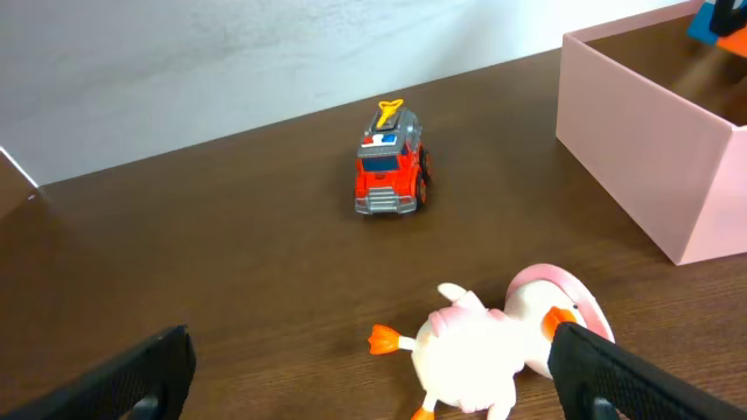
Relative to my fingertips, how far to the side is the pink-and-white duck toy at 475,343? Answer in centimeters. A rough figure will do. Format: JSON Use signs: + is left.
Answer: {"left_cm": -5}
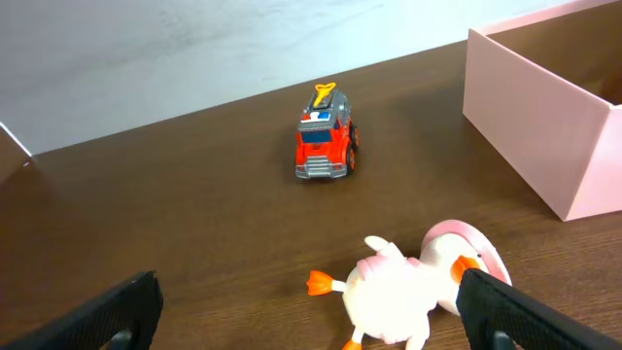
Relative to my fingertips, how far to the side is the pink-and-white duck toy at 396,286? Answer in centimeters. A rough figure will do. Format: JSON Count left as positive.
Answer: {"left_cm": -5}
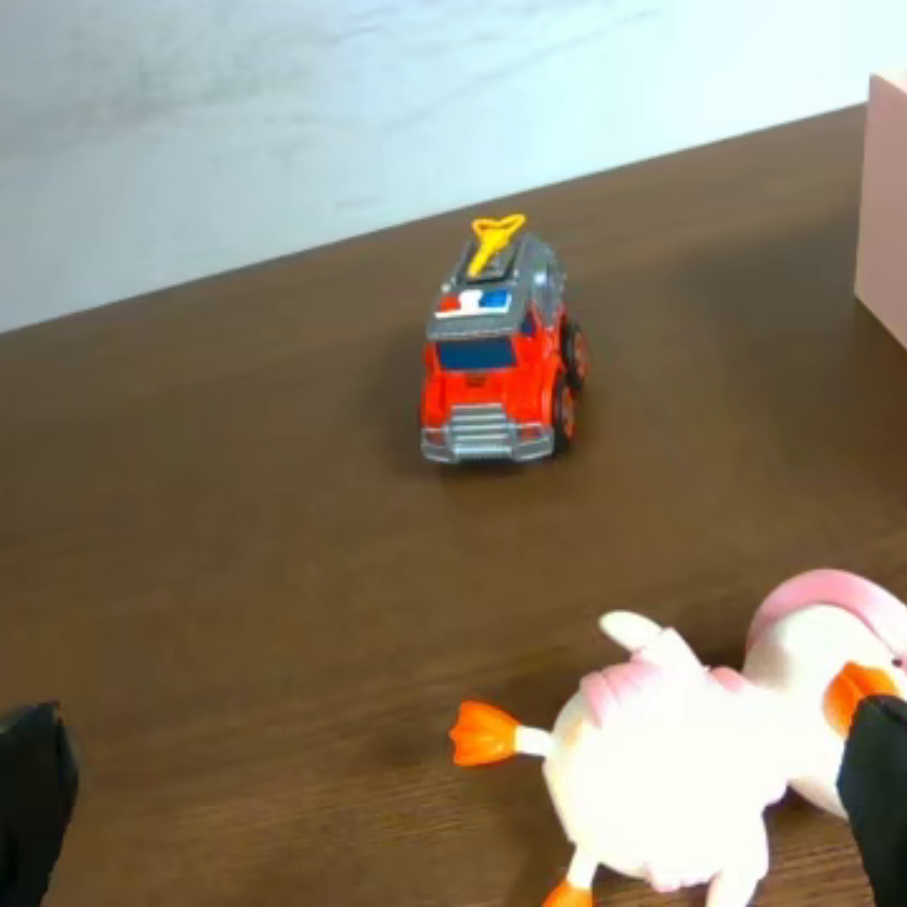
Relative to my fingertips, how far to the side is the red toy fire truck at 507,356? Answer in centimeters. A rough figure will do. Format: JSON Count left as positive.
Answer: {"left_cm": -2}
